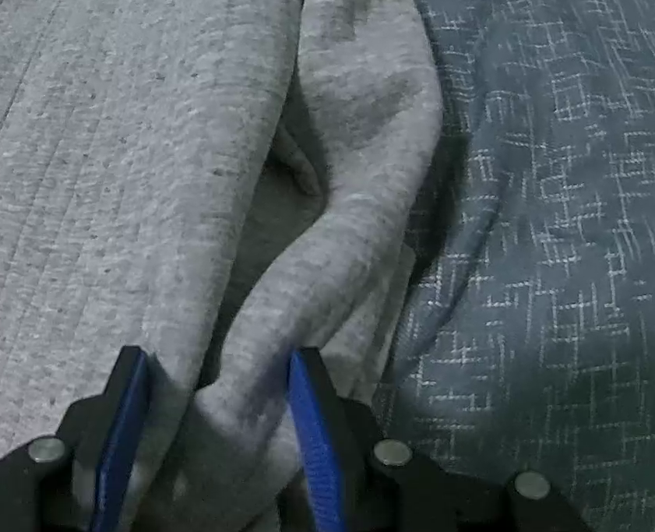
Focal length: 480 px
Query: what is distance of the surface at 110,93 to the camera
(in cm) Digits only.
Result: 19.4
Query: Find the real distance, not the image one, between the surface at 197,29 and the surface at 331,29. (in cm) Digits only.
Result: 4.6
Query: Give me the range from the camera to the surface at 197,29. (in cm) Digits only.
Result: 14.6
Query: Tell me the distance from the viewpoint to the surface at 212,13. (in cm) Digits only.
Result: 14.4
